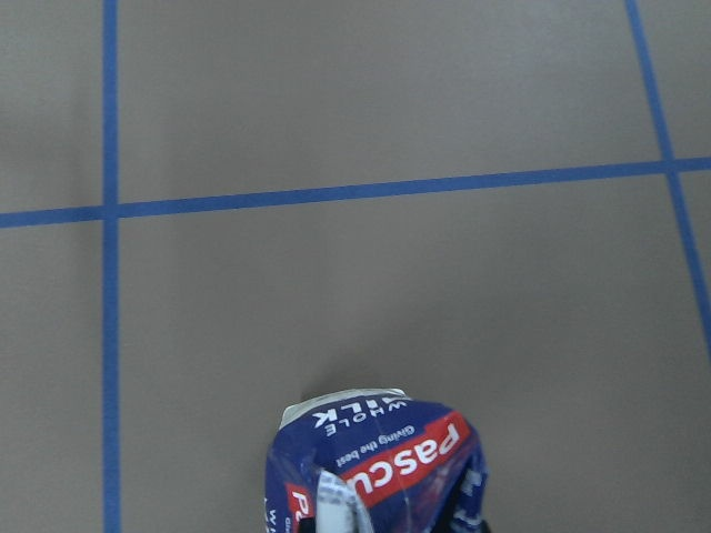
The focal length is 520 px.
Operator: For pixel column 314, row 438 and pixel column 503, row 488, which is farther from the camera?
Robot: The more distant is pixel column 503, row 488.
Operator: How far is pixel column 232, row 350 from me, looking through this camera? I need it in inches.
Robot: Around 13.0 in.
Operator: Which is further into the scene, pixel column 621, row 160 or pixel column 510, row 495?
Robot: That would be pixel column 621, row 160.
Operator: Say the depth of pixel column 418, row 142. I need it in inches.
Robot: Approximately 14.5 in.
